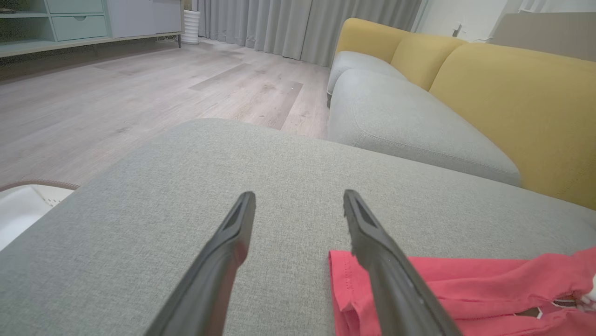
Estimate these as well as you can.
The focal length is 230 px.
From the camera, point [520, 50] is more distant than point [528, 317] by 29 inches.
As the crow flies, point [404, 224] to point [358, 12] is 150 inches.
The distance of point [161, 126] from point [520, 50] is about 66 inches.
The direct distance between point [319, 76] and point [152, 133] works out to 89 inches.
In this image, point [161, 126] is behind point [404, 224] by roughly 32 inches.
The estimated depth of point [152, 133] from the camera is 41 inches.
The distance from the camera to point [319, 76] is 110 inches.
